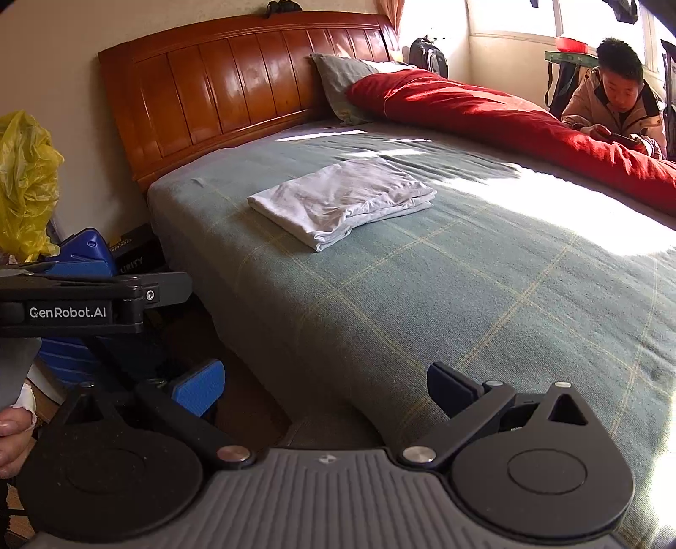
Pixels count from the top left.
[request] Using depth, how far is the surface at (453, 83) from the surface at (541, 387)? A rough figure will do.
[reply] Roughly 1.21 meters in a straight line.
[request] Of the surface at (541, 387) and the surface at (187, 140), which sits deeper in the scene?
[reply] My answer is the surface at (187, 140).
[request] Which of the two, the surface at (209, 181) or the surface at (467, 190), is further from the camera?
[reply] The surface at (209, 181) is further.
[request] Along the viewing direction, how far away is the surface at (360, 273)? A rough figure will do.
[reply] The camera is 0.36 meters from the surface at (360, 273).
[request] Depth ordering question: the surface at (453, 83) in front of the surface at (352, 221) relative to the camera? Reply YES or NO.
[reply] NO
